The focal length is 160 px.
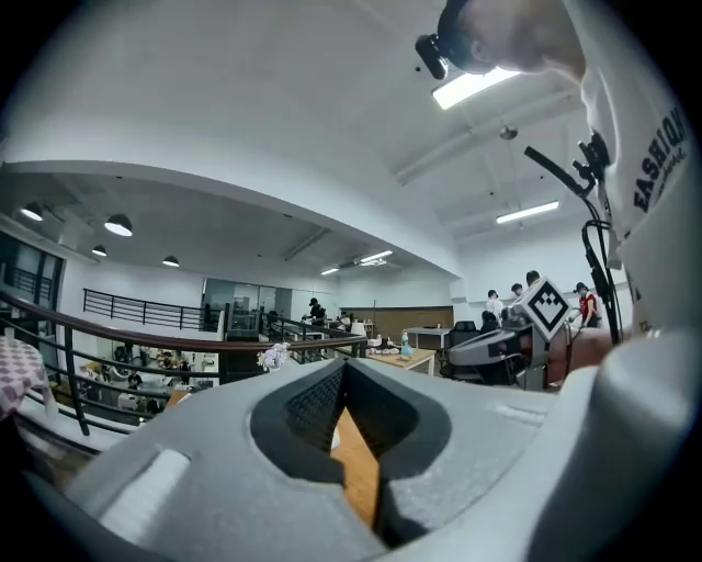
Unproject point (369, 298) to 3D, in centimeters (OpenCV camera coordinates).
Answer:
(78.5, 73.6, 617.9)

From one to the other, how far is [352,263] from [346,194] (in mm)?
3796

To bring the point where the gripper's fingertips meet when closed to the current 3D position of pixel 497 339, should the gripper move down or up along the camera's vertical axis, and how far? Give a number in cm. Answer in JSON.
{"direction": "down", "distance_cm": 3.3}

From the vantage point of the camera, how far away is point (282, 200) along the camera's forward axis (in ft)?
4.28

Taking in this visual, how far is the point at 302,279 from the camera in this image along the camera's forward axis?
20.563ft

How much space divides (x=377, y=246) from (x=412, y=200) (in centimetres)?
140.5

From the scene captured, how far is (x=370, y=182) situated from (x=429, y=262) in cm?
176.9

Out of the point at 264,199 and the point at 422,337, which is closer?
the point at 264,199

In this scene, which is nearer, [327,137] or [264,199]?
[264,199]

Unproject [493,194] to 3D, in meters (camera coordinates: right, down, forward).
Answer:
(3.048, -1.765, 2.613)

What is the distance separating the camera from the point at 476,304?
377.2 centimetres

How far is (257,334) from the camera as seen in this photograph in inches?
227.96

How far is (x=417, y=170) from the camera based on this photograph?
7.836ft

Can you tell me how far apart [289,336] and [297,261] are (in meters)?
3.29

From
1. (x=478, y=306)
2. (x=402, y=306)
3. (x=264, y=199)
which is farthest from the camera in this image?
(x=402, y=306)

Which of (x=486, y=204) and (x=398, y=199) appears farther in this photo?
(x=486, y=204)

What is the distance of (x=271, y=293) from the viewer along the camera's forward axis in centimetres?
591.5

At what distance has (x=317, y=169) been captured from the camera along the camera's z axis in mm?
1601

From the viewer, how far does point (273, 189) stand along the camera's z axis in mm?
1265

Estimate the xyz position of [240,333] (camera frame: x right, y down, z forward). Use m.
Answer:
(-4.017, 2.048, 5.416)

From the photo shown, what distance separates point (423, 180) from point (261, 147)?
2712mm

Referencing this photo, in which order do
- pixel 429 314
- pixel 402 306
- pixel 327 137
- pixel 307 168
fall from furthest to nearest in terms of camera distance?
1. pixel 402 306
2. pixel 429 314
3. pixel 327 137
4. pixel 307 168

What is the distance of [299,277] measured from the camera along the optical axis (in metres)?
6.31

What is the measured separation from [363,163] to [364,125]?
55.4cm

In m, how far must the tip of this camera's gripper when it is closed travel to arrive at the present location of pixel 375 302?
5.99

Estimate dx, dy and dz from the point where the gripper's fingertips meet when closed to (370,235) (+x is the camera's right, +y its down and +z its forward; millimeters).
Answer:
(256, -573, 1841)

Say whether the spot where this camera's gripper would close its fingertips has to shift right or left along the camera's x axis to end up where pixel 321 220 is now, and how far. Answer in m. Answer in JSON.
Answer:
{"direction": "left", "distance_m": 0.276}
